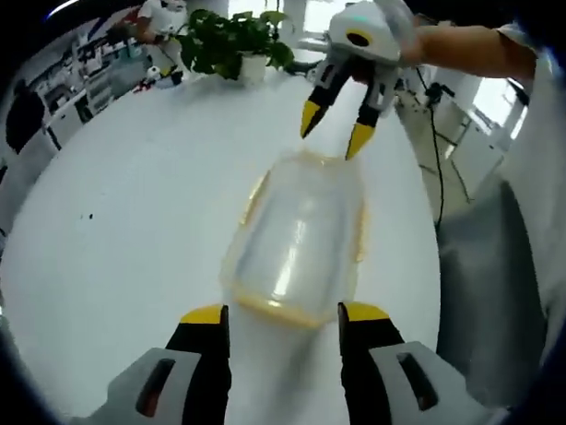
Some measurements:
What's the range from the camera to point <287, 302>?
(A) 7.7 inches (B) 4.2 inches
A
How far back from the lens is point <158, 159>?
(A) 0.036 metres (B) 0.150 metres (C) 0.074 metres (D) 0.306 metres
D
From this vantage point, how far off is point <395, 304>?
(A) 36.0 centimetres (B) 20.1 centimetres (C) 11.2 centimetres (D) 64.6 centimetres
B
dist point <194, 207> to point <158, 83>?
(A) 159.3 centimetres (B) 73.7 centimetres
B
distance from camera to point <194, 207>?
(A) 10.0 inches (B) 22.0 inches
A
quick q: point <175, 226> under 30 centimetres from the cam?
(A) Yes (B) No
A
